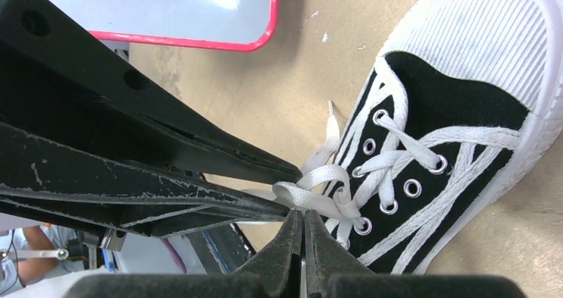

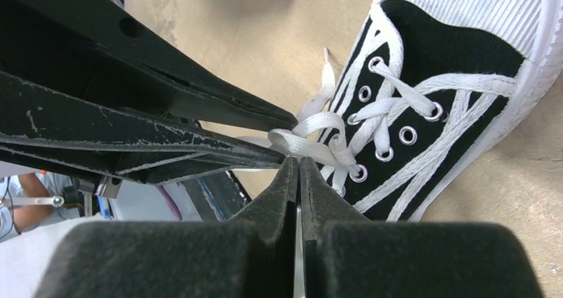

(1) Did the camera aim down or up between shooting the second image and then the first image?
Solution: up
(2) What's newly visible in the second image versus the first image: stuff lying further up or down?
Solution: down
